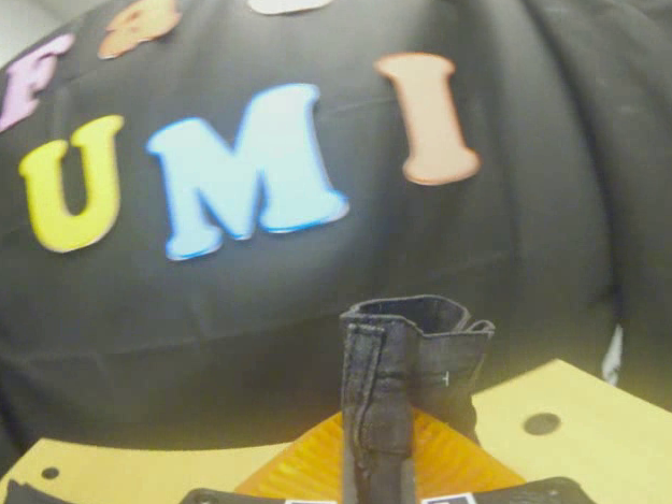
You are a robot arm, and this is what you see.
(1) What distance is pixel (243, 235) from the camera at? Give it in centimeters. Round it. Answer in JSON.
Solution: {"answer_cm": 63}
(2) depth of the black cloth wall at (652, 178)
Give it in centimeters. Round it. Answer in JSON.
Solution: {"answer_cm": 39}
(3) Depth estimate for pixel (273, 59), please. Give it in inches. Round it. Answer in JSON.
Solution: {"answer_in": 22}
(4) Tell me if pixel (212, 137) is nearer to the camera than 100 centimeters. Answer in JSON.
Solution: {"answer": true}
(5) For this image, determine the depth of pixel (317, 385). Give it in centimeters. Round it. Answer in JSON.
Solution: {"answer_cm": 67}
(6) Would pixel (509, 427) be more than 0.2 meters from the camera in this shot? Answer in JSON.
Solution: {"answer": true}
